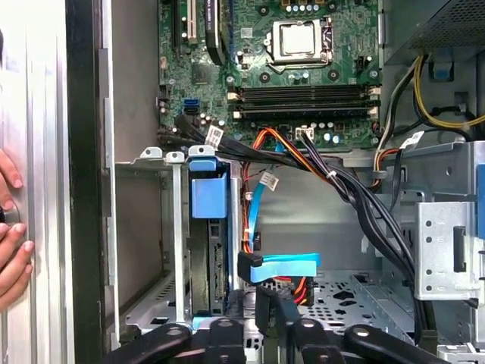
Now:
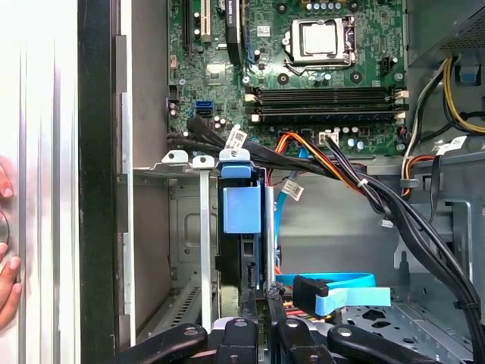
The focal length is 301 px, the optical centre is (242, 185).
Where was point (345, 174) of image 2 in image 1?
[315, 167]
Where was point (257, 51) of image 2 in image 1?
[240, 52]
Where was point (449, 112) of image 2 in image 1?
[418, 108]
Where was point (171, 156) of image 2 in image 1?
[148, 152]
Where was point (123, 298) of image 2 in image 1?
[107, 271]
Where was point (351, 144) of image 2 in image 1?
[327, 138]
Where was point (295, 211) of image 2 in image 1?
[277, 200]
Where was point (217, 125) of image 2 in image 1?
[203, 121]
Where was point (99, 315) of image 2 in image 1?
[87, 285]
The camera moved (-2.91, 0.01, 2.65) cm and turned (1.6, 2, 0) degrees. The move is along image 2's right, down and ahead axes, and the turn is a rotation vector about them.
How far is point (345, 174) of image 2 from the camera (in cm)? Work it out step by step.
In image 1: (315, 167)
Lens distortion: small
Corrected for the turn = (315, 167) rotated by (-1.6, -2, 0) degrees = (304, 176)
Disparity in x = 304 − 345 = -41 px
Pixels from centre = 304 − 242 = 62 px
Depth = (focal length × move right − pixels from centre × move ahead) ÷ disparity = (301 × (-2.91) − 62 × 2.65) ÷ (-41) = (-875.91 − 164.3) ÷ (-41) = -1040.21 ÷ (-41) = 25.4 cm
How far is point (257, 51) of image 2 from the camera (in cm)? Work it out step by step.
In image 1: (240, 52)
Lens distortion: small
Corrected for the turn = (240, 52) rotated by (-1.6, -2, 0) degrees = (230, 62)
Disparity in x = 230 − 257 = -27 px
Pixels from centre = 230 − 242 = -12 px
Depth = (focal length × move right − pixels from centre × move ahead) ÷ disparity = (301 × (-2.91) − (-12) × 2.65) ÷ (-27) = (-875.91 − (-31.8)) ÷ (-27) = -844.11 ÷ (-27) = 31.3 cm
